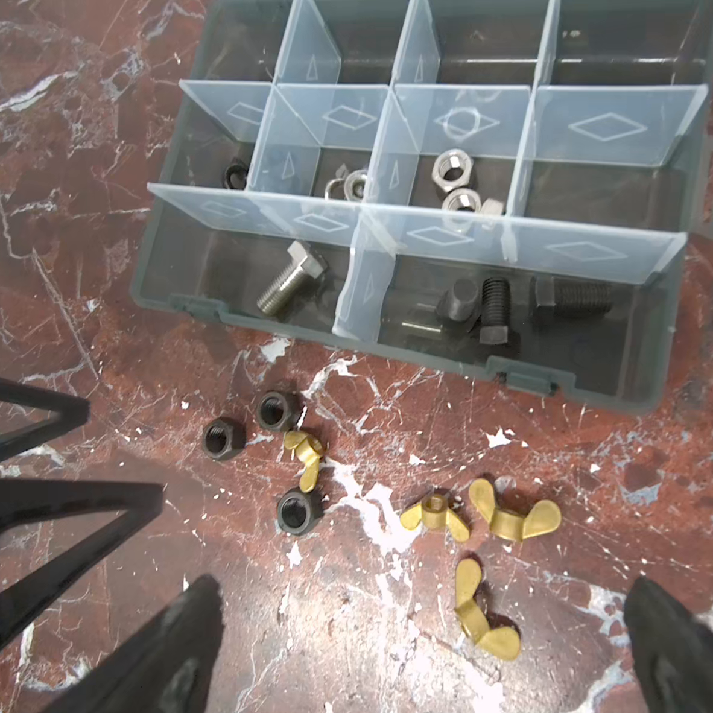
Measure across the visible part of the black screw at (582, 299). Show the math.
True span ≈ 4.3 cm
Opposite edges: (530, 299), (611, 299)
Span in the image = 611 − 530 = 81 px
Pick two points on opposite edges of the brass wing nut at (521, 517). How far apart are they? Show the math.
True span ≈ 4.5 cm
Opposite edges: (471, 500), (555, 529)
Span in the image = √((555 − 471)² + (529 − 500)²) = 89 px
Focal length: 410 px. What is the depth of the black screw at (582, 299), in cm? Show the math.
Depth = focal length × true span / span in the image = 410 × 4.3 / 81 = 21.8 cm
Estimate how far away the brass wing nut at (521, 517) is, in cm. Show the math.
Depth = focal length × true span / span in the image = 410 × 4.5 / 89 = 20.7 cm
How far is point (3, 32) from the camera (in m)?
0.408
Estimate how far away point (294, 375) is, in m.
0.271
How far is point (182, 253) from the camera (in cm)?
27.8
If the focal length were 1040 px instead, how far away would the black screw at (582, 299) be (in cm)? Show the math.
Depth = focal length × true span / span in the image = 1040 × 4.3 / 81 = 55.2 cm
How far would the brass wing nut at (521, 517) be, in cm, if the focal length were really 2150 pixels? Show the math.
Depth = focal length × true span / span in the image = 2150 × 4.5 / 89 = 108.7 cm
